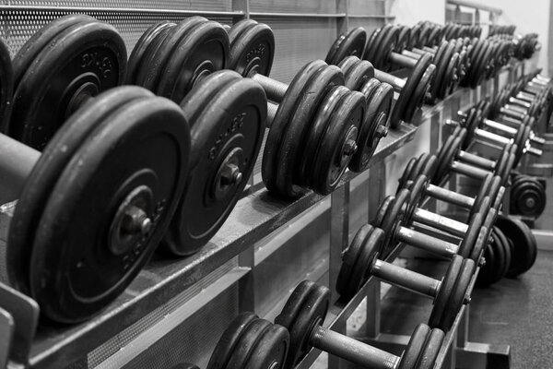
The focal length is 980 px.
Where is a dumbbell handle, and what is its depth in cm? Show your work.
Position in the image: (405, 279)
Endpoints: (371, 267), (438, 290)
Apparent size = √((438 − 371)² + (290 − 267)²) = 71 px
True size ≈ 13.0 cm
Depth = focal length × true size ÷ apparent size = 980 × 13.0 ÷ 71 = 179.4 cm
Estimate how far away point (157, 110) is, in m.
0.995
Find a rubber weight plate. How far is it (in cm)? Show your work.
Position in the image: (109, 208)
Endpoints: (52, 318), (166, 101)
Apparent size = √((166 − 52)² + (318 − 101)²) = 245 px
True size ≈ 25.0 cm
Depth = focal length × true size ÷ apparent size = 980 × 25.0 ÷ 245 = 100.0 cm
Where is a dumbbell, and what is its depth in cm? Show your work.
Position in the image: (213, 116)
Endpoints: (187, 18), (215, 232)
Apparent size = √((215 − 187)² + (232 − 18)²) = 216 px
True size ≈ 26.1 cm
Depth = focal length × true size ÷ apparent size = 980 × 26.1 ÷ 216 = 118.4 cm
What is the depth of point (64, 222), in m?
0.953
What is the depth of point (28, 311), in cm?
95.2
